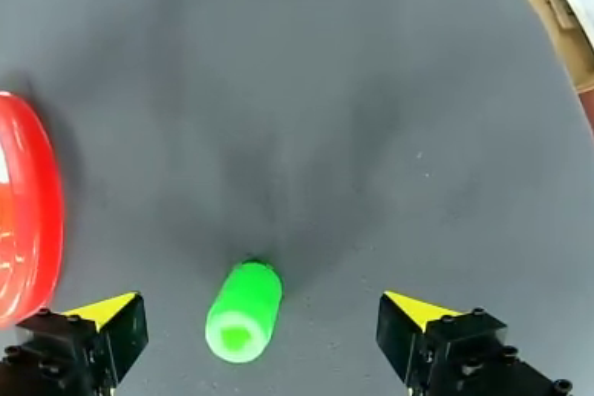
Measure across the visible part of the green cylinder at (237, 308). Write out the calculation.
Real size ≈ 2.4 cm
Endpoints: (217, 297), (274, 328)
Size in the image = √((274 − 217)² + (328 − 297)²) = 65 px
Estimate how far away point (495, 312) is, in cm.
14.7
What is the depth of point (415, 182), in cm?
15.1
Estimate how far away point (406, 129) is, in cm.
15.1
